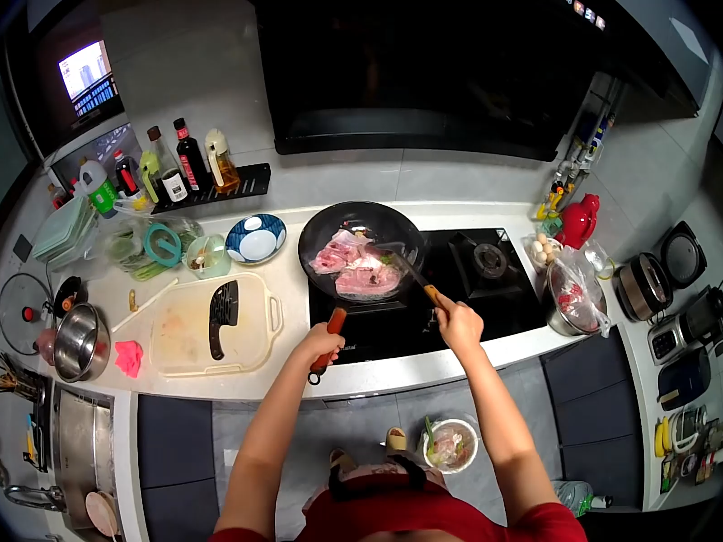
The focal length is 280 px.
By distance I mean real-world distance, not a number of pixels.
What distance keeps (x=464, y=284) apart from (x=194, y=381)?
0.859 metres

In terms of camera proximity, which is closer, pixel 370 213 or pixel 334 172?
pixel 370 213

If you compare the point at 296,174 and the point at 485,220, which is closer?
the point at 296,174

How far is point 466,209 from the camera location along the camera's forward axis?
39.36 inches

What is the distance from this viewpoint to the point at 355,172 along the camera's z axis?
87.5 cm

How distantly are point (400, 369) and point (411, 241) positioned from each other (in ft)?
1.116

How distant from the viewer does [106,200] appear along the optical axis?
0.711 metres

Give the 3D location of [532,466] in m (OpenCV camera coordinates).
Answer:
(0.250, 0.279, 0.268)

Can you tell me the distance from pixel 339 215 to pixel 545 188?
869 millimetres

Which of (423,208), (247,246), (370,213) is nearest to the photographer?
(370,213)

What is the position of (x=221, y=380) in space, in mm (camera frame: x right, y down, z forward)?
(-372, 292, 632)

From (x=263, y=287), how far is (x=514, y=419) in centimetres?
72.5

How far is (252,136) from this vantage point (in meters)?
0.657

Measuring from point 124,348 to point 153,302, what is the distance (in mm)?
194

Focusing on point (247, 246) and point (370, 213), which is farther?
point (247, 246)

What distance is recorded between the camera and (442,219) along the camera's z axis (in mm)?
957

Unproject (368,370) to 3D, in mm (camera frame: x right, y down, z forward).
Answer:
(19, 259, 696)

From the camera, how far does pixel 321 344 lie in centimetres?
48.6

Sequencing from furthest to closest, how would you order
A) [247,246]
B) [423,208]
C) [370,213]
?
[423,208], [247,246], [370,213]

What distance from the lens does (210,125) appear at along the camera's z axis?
1.859 feet

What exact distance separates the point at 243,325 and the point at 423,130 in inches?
32.48

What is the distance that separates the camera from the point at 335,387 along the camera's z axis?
2.207ft

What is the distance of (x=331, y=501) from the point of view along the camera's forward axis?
38.7cm
